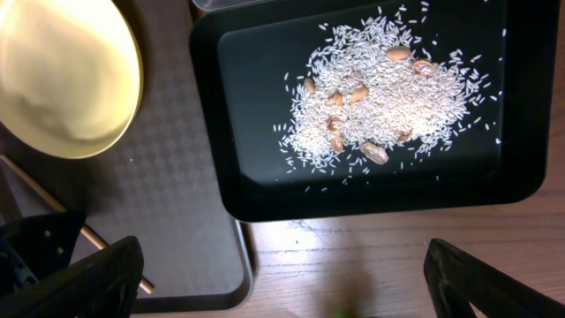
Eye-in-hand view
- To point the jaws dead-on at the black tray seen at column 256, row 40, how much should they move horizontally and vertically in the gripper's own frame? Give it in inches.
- Left by 0.9 inches and up by 2.4 inches.
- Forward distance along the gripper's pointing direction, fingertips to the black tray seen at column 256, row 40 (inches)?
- Approx. 8.4 inches.
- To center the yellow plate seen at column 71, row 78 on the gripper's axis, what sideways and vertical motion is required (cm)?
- Left by 22.0 centimeters and up by 2.3 centimeters.
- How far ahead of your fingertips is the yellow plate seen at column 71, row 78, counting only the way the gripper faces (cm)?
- Approx. 23.3 centimeters.
